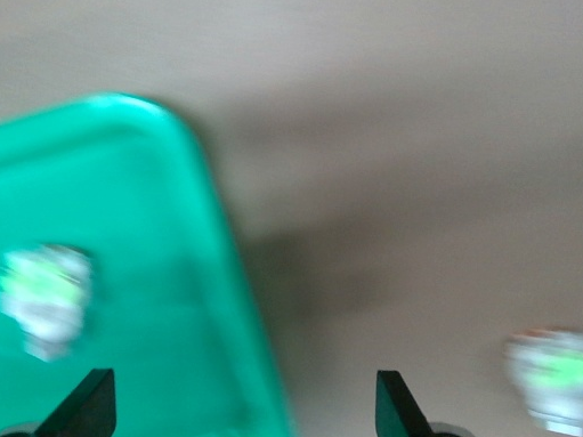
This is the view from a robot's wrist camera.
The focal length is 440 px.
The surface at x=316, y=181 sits 26 cm from the camera.
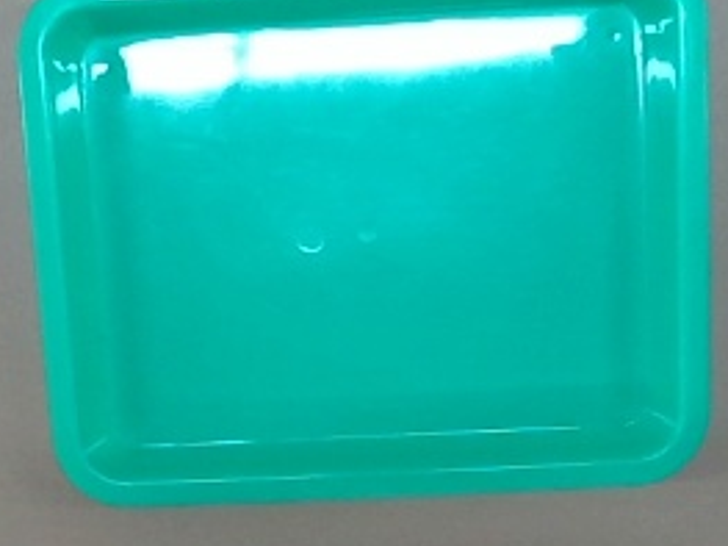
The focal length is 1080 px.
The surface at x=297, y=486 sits 54 cm from the camera.
